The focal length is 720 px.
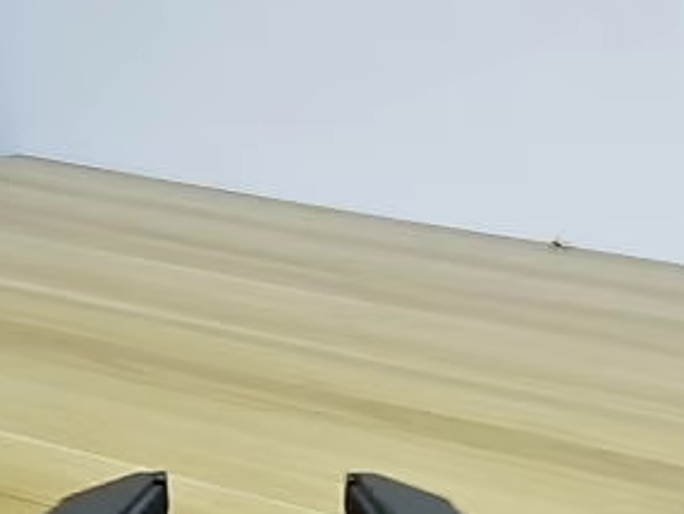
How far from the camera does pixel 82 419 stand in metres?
0.304

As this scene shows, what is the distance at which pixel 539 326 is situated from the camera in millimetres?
552

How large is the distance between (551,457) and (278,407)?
133 mm

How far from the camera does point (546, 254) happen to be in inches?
31.09

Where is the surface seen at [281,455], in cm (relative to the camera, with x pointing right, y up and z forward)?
(-2.6, -8.6, 30.8)

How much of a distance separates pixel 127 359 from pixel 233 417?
76mm

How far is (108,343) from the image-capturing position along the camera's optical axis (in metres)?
0.389

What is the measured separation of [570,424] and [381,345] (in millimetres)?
122

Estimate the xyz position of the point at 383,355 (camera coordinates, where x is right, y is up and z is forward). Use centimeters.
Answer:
(2.6, -6.0, 44.8)

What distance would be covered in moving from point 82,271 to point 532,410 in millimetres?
311

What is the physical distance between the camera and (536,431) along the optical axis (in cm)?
38.2

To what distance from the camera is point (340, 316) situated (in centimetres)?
50.4

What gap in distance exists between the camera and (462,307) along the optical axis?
0.569m

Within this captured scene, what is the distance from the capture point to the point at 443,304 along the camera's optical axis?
568 mm

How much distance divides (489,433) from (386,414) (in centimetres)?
5.2

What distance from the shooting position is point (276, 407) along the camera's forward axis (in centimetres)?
35.2

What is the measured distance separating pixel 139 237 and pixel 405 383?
308 mm

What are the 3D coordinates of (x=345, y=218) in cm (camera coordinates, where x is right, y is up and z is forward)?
(0.2, 3.9, 81.6)
